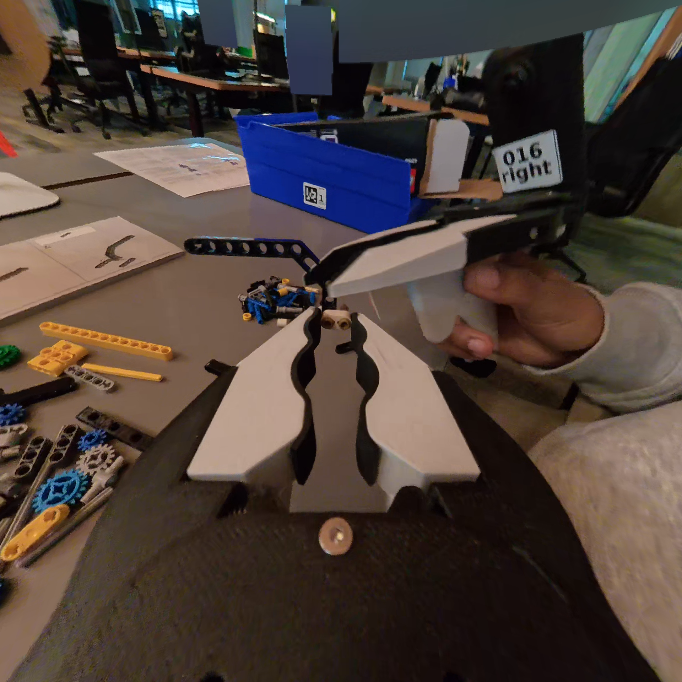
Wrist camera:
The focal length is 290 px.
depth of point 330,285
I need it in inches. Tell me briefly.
Close to 5.0 inches.
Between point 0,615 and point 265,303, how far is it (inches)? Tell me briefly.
8.9 inches
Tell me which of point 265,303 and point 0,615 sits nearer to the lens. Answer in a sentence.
That's point 0,615.
